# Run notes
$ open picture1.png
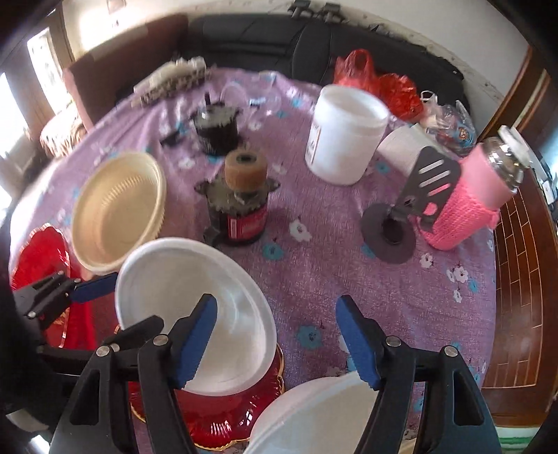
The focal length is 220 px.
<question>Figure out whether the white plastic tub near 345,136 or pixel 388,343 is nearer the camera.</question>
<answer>Pixel 388,343.</answer>
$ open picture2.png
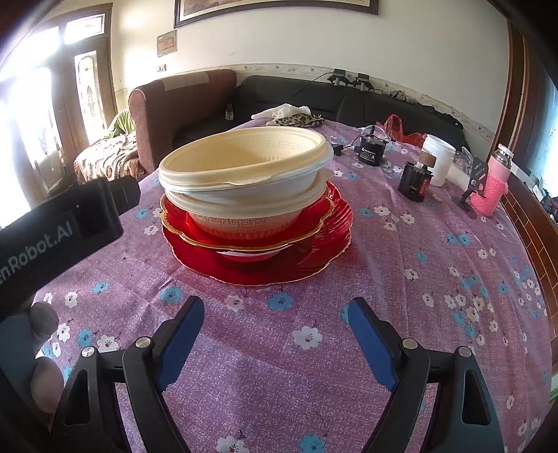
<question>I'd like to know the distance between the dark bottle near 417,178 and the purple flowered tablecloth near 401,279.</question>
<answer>8.1 in.</answer>
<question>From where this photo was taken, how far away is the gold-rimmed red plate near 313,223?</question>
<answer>6.5 in.</answer>
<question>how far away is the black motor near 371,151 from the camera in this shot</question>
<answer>15.9 in.</answer>
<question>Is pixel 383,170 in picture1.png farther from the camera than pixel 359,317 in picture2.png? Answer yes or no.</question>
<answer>Yes.</answer>
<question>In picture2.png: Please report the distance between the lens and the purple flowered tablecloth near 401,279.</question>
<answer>8.5 in.</answer>
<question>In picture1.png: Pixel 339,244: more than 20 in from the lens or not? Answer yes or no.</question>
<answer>No.</answer>
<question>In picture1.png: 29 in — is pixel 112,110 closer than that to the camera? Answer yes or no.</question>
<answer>Yes.</answer>
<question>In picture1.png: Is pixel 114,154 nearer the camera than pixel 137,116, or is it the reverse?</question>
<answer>Pixel 114,154.</answer>
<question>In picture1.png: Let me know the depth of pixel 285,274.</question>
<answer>8.3 in.</answer>
